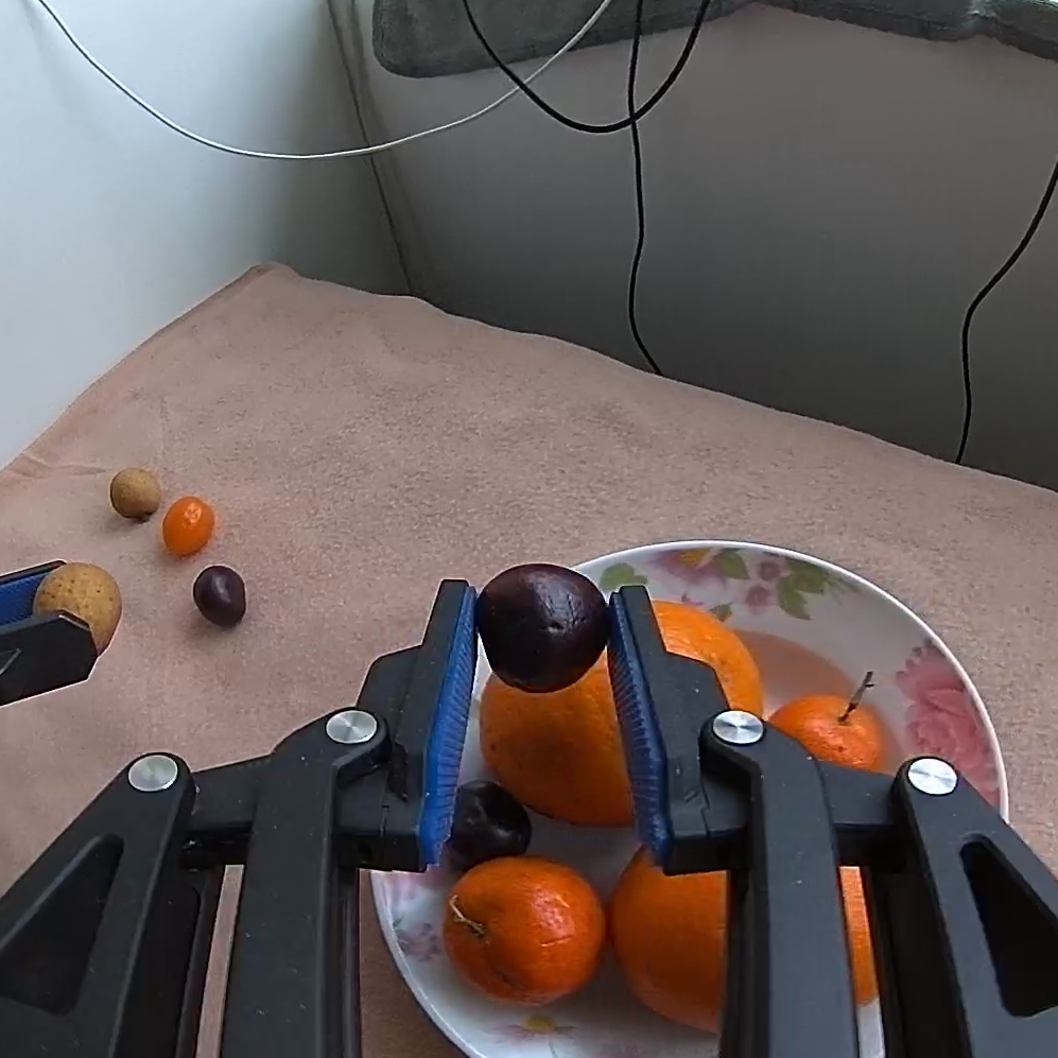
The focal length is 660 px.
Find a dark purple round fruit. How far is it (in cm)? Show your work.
Position in the image: (539, 612)
Endpoints: (541, 564), (541, 691)
Apparent span = 691 − 564 = 127 px
True span ≈ 2.3 cm
Distance from the camera = focal length × true span / apparent span = 660 × 2.3 / 127 = 12.0 cm
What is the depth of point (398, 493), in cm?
28.6
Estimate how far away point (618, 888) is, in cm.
12.9
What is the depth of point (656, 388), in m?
0.311
